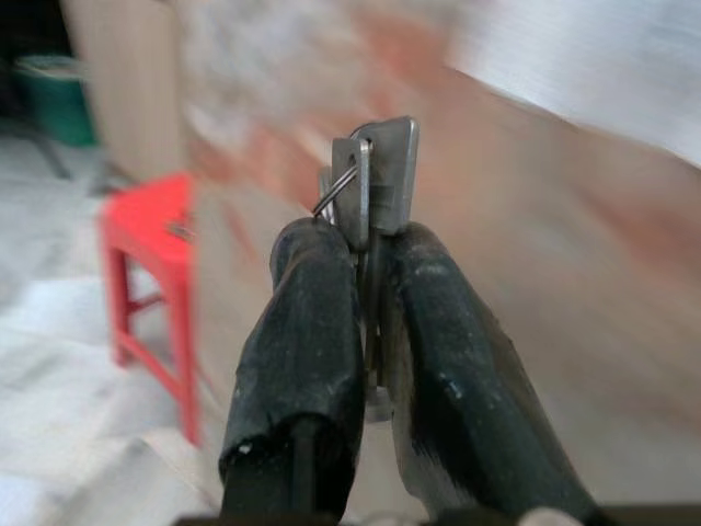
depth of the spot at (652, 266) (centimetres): 14
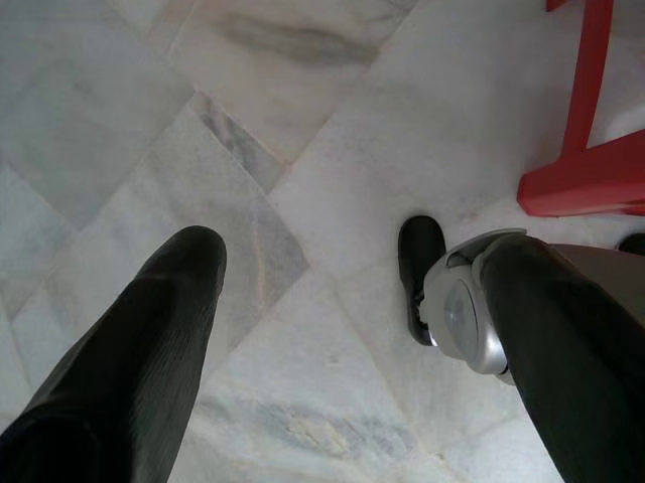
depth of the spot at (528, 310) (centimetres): 8
